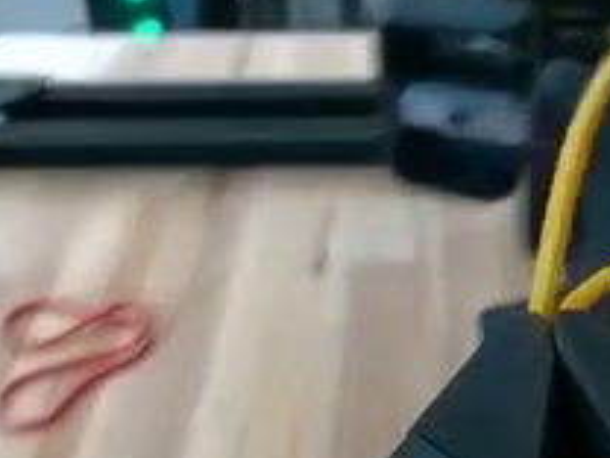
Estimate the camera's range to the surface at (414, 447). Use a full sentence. In this image, the depth of the surface at (414, 447) is roughly 0.072 meters.
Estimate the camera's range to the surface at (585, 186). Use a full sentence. In this image, the depth of the surface at (585, 186) is roughly 0.181 meters.
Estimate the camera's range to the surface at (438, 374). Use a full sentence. In this image, the depth of the surface at (438, 374) is roughly 0.420 meters.
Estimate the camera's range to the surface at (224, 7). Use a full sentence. In this image, the depth of the surface at (224, 7) is roughly 1.876 meters.
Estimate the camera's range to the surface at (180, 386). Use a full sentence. In this image, the depth of the surface at (180, 386) is roughly 0.431 meters.
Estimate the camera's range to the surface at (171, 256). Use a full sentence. In this image, the depth of the surface at (171, 256) is roughly 0.508 meters.
